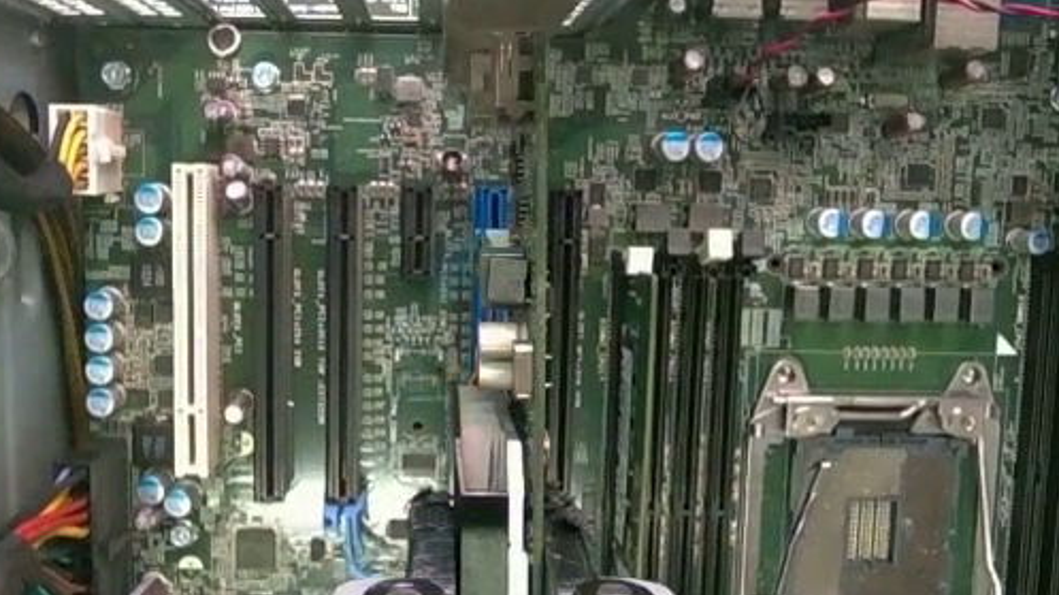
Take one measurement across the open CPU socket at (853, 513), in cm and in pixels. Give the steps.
Real size ~ 7.1 cm
Endpoints: (746, 511), (989, 516)
Apparent size = sqrt((989 - 746)**2 + (516 - 511)**2) = 243 px
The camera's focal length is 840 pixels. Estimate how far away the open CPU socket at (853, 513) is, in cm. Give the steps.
Depth = focal length * real size / apparent size = 840 * 7.1 / 243 = 24.5 cm
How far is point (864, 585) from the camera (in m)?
0.248
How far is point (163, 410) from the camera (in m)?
0.240
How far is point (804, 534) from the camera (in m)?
0.247
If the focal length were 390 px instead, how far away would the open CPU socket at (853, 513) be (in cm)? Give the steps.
Depth = focal length * real size / apparent size = 390 * 7.1 / 243 = 11.4 cm
